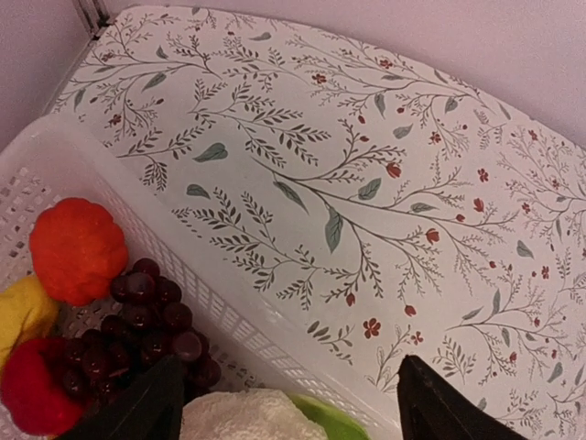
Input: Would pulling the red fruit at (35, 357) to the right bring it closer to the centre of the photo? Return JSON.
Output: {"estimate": "yes"}
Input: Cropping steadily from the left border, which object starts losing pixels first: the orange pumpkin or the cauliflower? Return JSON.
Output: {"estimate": "the orange pumpkin"}
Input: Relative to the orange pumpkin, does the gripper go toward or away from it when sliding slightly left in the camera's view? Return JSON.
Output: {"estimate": "toward"}
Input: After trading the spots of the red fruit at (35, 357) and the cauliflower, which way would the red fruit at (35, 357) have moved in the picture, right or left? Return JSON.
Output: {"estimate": "right"}
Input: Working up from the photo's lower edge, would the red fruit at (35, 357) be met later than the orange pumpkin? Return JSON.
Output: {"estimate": "no"}
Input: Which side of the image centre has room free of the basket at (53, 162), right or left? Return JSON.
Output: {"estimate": "right"}
